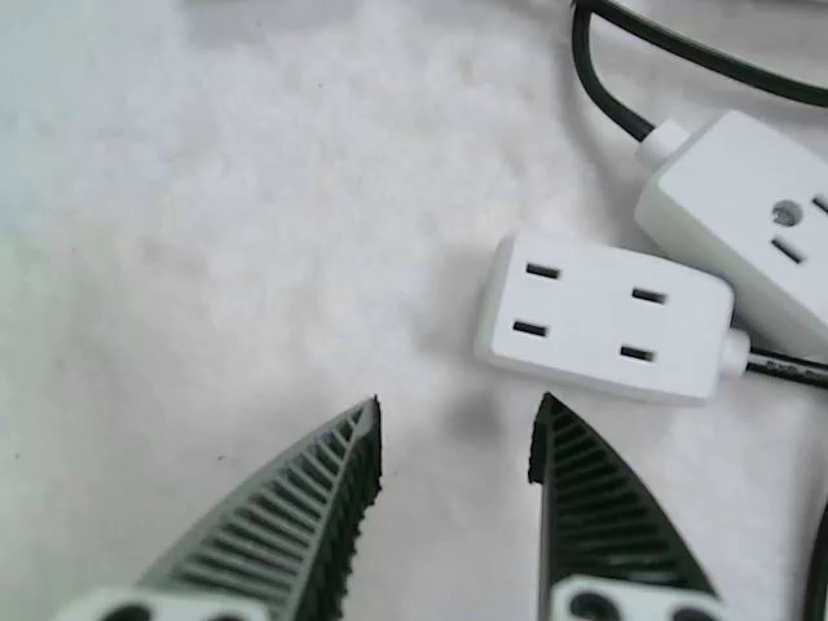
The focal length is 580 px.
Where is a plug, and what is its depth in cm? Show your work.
Position in the image: (613, 320)
Opposite edges: (486, 291), (746, 350)
Size in the image = √((746 − 486)² + (350 − 291)²) = 267 px
Real size ≈ 5.6 cm
Distance from the camera = focal length × real size / size in the image = 580 × 5.6 / 267 = 12.2 cm
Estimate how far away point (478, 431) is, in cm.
13.9
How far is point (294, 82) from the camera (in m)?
0.16
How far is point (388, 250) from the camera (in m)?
0.15
